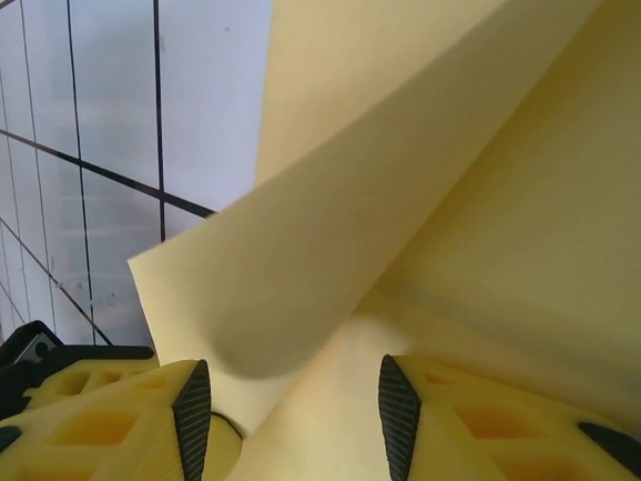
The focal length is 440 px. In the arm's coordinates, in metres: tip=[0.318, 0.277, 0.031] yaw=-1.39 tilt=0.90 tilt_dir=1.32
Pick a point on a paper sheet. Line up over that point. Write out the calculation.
Paper sheet: at (225, 294)
Where the gripper would land: (357, 353)
Gap right in the picture ≈ -0.017 m
Gap up in the picture ≈ 0.016 m
Picture right, in the arm's axes = (cos(yaw), sin(yaw)) = (cos(-1.39), sin(-1.39)) = (0.180, -0.984)
Picture up, in the arm's axes = (-sin(yaw), cos(yaw)) = (0.984, 0.180)
Move = gap right × picture right + gap up × picture up = -0.017 × (0.180, -0.984) + 0.016 × (0.984, 0.180) = (0.013, 0.020) m
New position = tip + move = (0.318, 0.277) + (0.013, 0.020) = (0.331, 0.297) m
Distance to move = √(0.013² + 0.020²) = 0.024 m
Lined up to begin with (within 0.02 m)? 0.024 ≥ 0.02, so no
